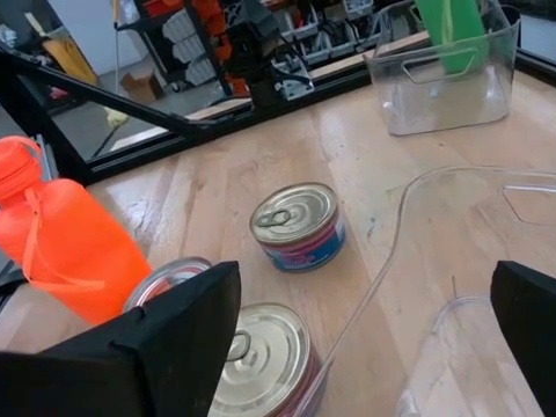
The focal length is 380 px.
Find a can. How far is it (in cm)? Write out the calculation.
Location: (297, 225)
Edges: (258, 241), (338, 214)
Size in pixels = sqrt((338 - 258)**2 + (241 - 214)**2) = 84 px
Real size ~ 7.4 cm
Distance from the camera = focal length * real size / size in pixels = 380 * 7.4 / 84 = 33.5 cm
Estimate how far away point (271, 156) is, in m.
0.544
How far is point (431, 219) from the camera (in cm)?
34.6
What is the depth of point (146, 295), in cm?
32.1
